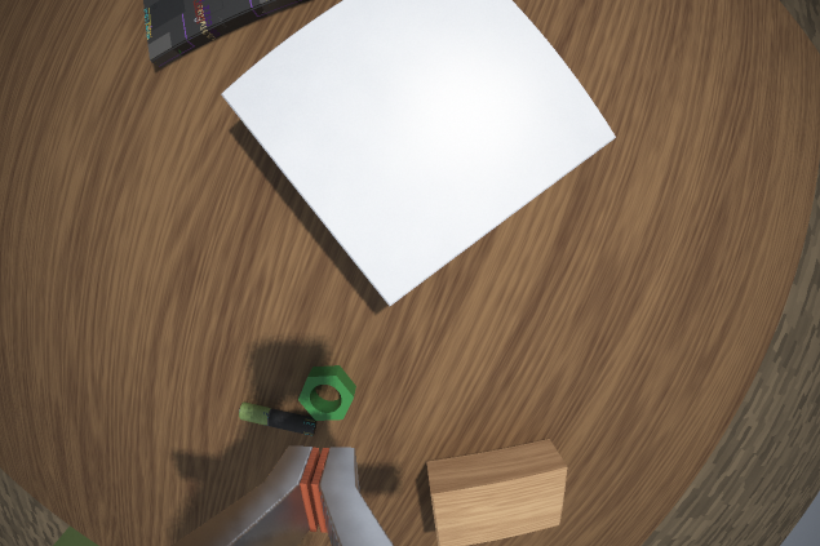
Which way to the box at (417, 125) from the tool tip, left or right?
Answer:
right
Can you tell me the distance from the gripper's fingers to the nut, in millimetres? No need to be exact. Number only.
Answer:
102
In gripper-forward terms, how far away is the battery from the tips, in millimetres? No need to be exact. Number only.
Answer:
92
